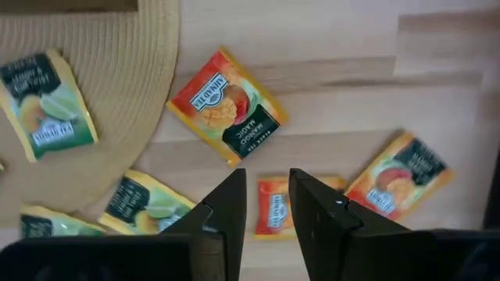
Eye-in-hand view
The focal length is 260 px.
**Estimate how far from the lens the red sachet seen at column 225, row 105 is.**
Looks like 200 millimeters.

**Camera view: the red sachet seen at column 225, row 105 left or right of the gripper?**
Looks like left.

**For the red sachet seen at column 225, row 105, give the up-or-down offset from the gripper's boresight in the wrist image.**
I'd say 10 millimeters up.

